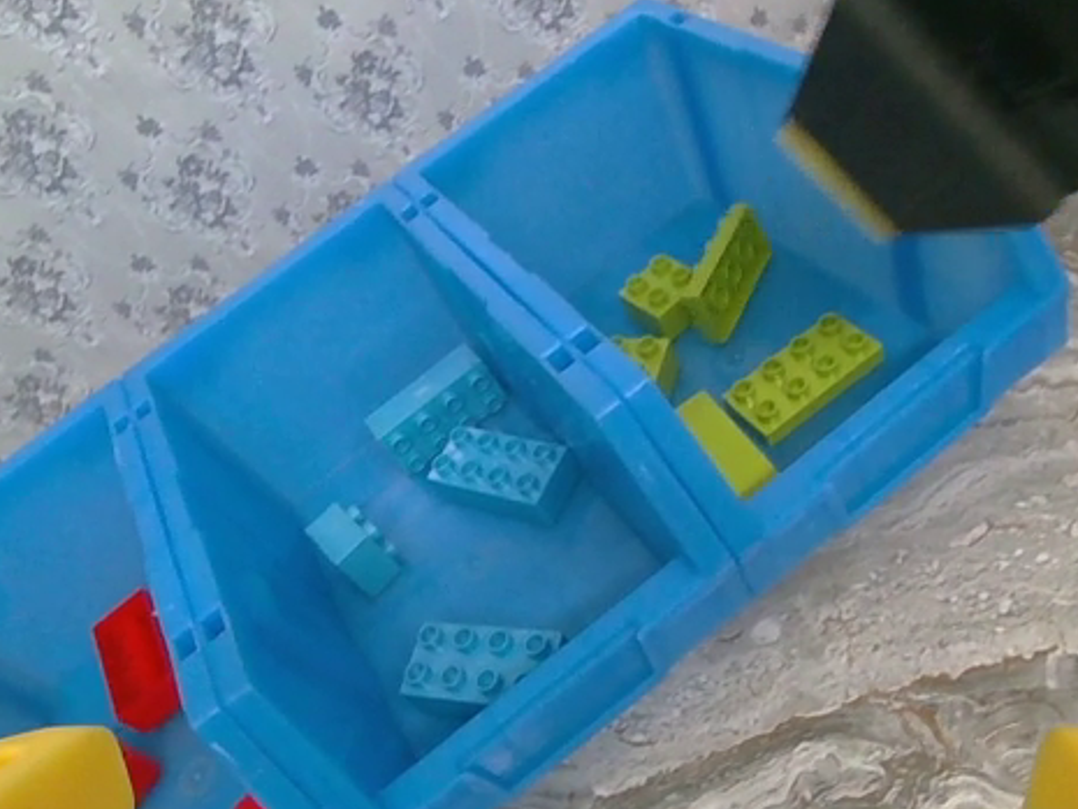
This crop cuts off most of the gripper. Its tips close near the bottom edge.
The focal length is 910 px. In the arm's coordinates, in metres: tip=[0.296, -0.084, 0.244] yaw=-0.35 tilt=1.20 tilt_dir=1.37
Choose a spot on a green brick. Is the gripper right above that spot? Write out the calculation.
Green brick: pixel (831, 355)
Where the gripper would land: below the image
Offset right in the image ≈ 0.037 m
Offset up in the image ≈ 0.247 m
Image right, in the arm's axes = (cos(yaw), sin(yaw)) = (cos(-0.35), sin(-0.35)) = (0.939, -0.343)
Image up, in the arm's axes = (-sin(yaw), cos(yaw)) = (0.343, 0.939)
Move = offset right × image right + offset up × image up = 0.037 × (0.939, -0.343) + 0.247 × (0.343, 0.939) = (0.119, 0.219) m
Target = tip + move = (0.296, -0.084) + (0.119, 0.219) = (0.415, 0.135) m
Length of the move = √(0.119² + 0.219²) = 0.249 m
Lined up (within 0.02 m)? 0.249 ≥ 0.02, so no
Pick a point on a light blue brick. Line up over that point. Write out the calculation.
Light blue brick: pixel (346, 534)
Where the gripper would land: below the image
Offset right in the image ≈ -0.182 m
Offset up in the image ≈ 0.201 m
Image right, in the arm's axes = (cos(yaw), sin(yaw)) = (cos(-0.35), sin(-0.35)) = (0.939, -0.343)
Image up, in the arm's axes = (-sin(yaw), cos(yaw)) = (0.343, 0.939)
Move = offset right × image right + offset up × image up = -0.182 × (0.939, -0.343) + 0.201 × (0.343, 0.939) = (-0.102, 0.251) m
Target = tip + move = (0.296, -0.084) + (-0.102, 0.251) = (0.194, 0.167) m
Length of the move = √((-0.102)² + 0.251²) = 0.271 m
Lined up before moving (within 0.02 m)? 0.271 ≥ 0.02, so no
